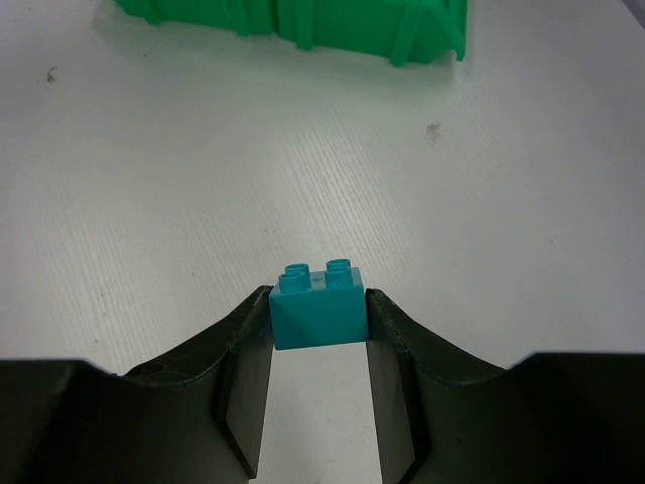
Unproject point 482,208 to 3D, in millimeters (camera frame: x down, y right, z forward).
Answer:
(-28, 142, 344)

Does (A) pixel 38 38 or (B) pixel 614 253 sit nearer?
(B) pixel 614 253

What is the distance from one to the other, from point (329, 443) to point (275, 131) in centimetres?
25.9

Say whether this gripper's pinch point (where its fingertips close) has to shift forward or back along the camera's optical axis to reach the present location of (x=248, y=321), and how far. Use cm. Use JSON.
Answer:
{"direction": "back", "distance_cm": 4.3}

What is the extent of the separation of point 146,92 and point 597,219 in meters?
0.419

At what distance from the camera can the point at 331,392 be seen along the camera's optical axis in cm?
30.1

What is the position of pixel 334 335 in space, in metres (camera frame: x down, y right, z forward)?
(0.031, 0.005, 0.131)

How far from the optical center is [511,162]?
14.02 inches

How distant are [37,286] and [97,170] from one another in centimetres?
10.6

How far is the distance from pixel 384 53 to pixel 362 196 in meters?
0.144

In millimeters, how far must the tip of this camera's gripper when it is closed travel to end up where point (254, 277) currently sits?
180

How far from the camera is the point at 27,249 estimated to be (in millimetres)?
320

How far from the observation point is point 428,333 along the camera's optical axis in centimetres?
9.8

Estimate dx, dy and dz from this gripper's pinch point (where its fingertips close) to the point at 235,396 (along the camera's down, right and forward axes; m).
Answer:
(0.011, -0.017, -0.068)

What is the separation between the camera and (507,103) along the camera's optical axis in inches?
14.65

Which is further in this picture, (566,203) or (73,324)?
(566,203)

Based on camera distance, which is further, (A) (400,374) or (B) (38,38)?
(B) (38,38)

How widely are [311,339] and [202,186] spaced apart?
9.56 inches

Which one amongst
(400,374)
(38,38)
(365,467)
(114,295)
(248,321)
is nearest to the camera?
(400,374)

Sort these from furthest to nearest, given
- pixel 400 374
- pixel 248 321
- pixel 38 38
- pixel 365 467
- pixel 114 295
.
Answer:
1. pixel 38 38
2. pixel 114 295
3. pixel 365 467
4. pixel 248 321
5. pixel 400 374

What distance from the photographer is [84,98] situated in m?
0.357

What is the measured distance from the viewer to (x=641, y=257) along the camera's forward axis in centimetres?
33.8

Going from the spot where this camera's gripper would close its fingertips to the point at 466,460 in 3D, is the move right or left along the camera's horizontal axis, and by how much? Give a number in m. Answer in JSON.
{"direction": "right", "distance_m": 0.019}

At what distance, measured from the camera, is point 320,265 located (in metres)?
0.326

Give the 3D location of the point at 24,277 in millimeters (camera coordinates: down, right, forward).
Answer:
(30, -236, 314)

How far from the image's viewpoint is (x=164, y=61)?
370 millimetres

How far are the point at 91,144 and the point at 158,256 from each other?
4.80 inches
